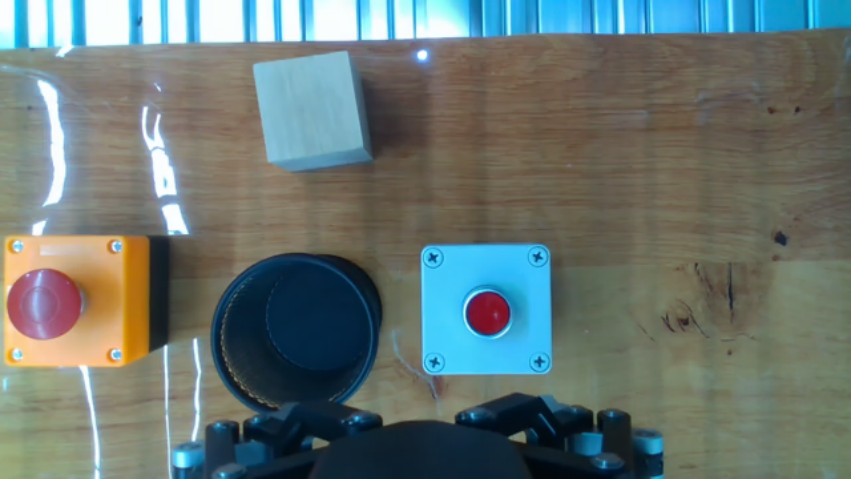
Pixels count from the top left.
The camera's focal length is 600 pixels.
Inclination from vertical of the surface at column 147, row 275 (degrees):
3°
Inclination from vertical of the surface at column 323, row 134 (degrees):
89°
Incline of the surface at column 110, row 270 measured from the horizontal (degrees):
8°
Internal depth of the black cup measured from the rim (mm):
93 mm
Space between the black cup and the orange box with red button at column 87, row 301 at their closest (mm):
60 mm
